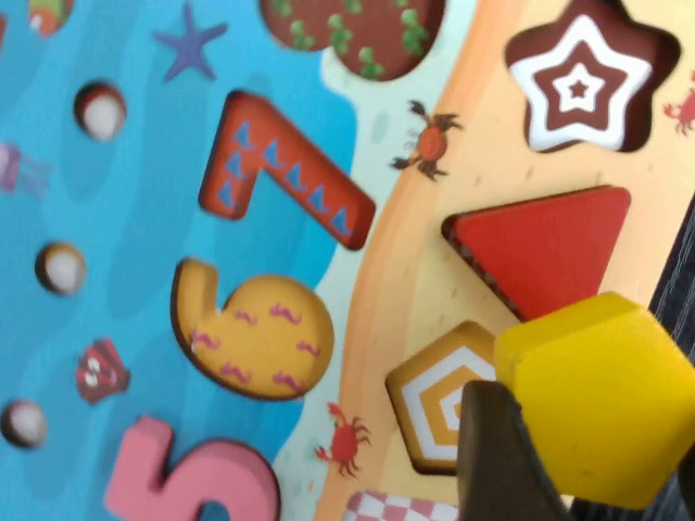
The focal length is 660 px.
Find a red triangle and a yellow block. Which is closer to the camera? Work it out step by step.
Red triangle: at (541, 252), depth ≈ 14.4 cm
Yellow block: at (602, 384), depth ≈ 11.2 cm
Comparison: 11.2 < 14.4
Closer to the camera: yellow block
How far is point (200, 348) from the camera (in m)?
0.166
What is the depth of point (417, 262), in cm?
15.4
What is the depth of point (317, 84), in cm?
15.2
